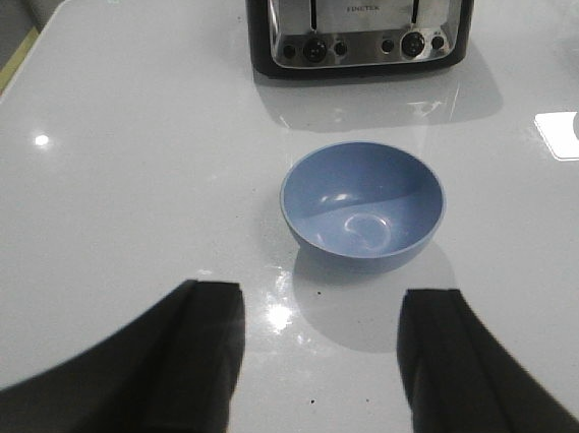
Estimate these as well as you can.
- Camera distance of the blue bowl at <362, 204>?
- Roughly 46.3 cm
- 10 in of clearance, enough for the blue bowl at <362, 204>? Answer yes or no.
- Yes
